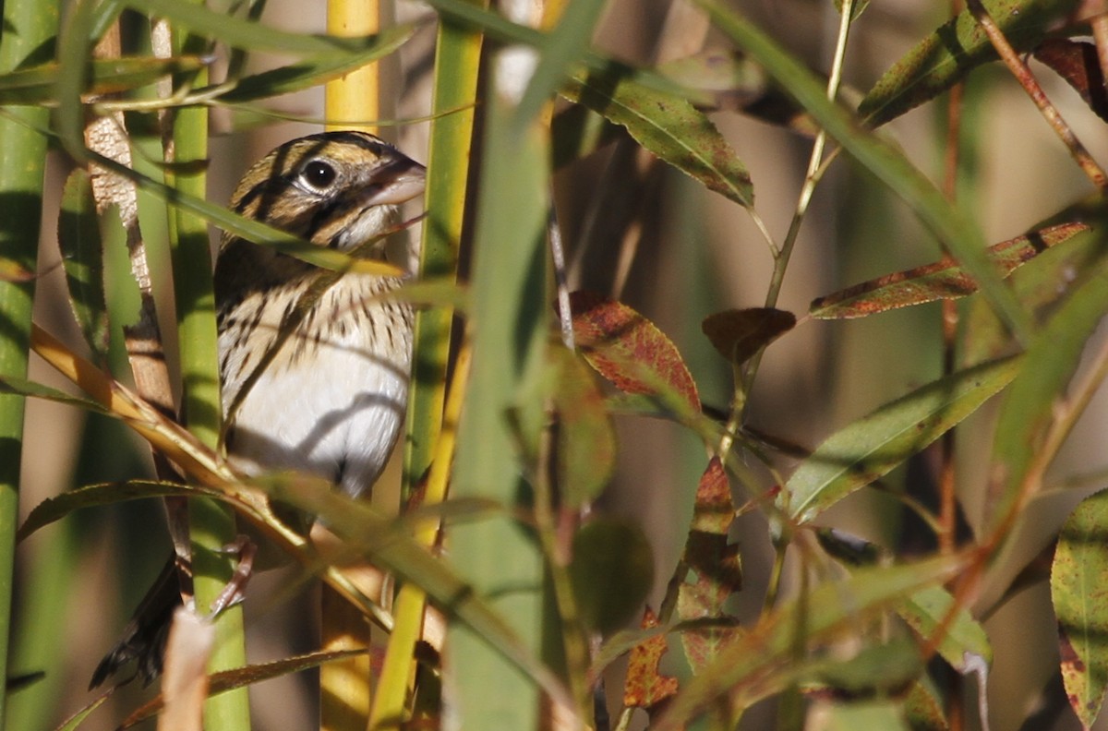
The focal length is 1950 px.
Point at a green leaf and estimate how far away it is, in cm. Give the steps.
Location: (414, 569)
Edge pixels: (276, 480), (566, 701)
Size in the image = √((566 - 276)² + (701 - 480)²) = 365 px
Actual size ≈ 6.7 cm
Depth = focal length · actual size / size in the image = 1950 · 6.7 / 365 = 35.8 cm
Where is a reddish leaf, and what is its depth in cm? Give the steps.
Location: (935, 277)
Edge pixels: (811, 315), (1088, 228)
Size in the image = √((1088 - 811)² + (315 - 228)²) = 290 px
Actual size ≈ 6.7 cm
Depth = focal length · actual size / size in the image = 1950 · 6.7 / 290 = 45.1 cm
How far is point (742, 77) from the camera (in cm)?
50.0
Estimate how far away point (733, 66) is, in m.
0.501
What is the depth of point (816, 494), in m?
0.449
